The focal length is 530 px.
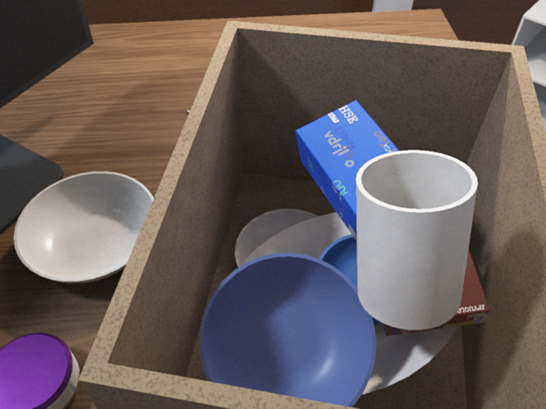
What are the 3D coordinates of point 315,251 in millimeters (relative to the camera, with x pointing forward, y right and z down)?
(582, 47, 52)

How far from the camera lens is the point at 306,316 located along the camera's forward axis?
1.453 feet

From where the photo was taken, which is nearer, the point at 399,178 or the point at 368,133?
the point at 399,178

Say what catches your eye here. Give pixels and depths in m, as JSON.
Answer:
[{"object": "mug", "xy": [413, 242], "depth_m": 0.334}, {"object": "bowl", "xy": [82, 226], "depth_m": 0.649}, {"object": "can", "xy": [31, 374], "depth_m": 0.492}]

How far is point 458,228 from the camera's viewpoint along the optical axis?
0.334m

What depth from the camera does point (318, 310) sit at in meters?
0.444

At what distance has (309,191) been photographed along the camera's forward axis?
0.695m

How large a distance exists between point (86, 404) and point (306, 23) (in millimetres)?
741

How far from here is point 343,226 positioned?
0.589 meters

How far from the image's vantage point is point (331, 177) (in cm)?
47.6

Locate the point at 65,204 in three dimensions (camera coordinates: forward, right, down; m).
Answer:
(0.654, -0.261, 0.000)

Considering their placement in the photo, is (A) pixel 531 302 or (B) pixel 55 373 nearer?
(A) pixel 531 302

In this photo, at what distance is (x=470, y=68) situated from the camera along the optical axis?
1.787ft

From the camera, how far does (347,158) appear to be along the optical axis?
0.484 meters

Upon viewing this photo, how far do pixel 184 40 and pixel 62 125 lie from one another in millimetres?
278

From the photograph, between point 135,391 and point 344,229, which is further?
point 344,229

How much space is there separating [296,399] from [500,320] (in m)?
0.242

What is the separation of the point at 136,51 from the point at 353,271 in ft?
1.981
